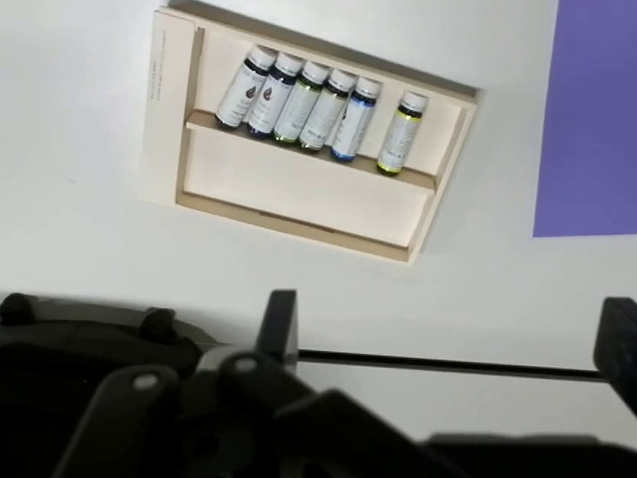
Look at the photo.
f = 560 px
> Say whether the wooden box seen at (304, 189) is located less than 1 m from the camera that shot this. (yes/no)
Yes
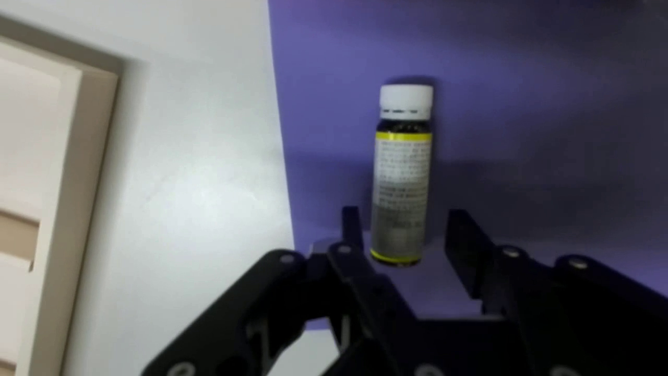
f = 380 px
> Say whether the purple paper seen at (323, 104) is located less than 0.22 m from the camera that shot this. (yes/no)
Yes
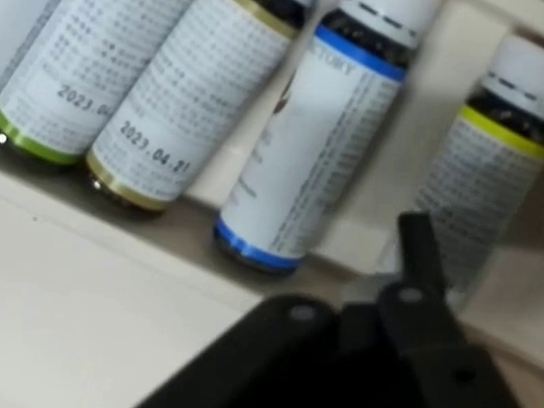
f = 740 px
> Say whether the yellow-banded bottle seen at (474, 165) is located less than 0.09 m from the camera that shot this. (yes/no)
No
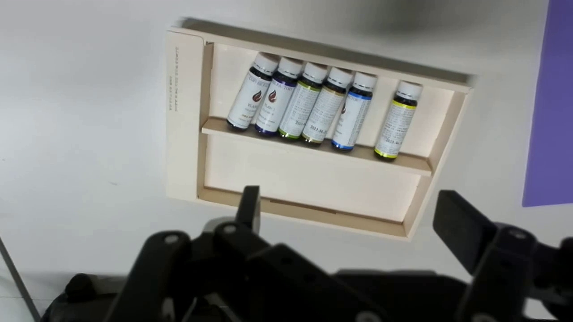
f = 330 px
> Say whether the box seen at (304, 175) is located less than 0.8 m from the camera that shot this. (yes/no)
Yes
